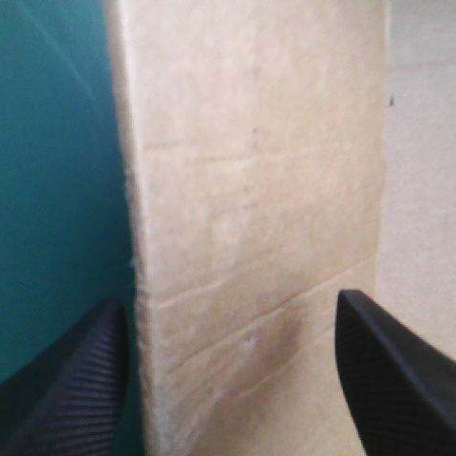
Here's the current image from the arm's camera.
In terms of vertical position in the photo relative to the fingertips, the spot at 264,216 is further up.
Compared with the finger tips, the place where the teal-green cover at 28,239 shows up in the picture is higher.
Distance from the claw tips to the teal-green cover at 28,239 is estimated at 11.9 cm.
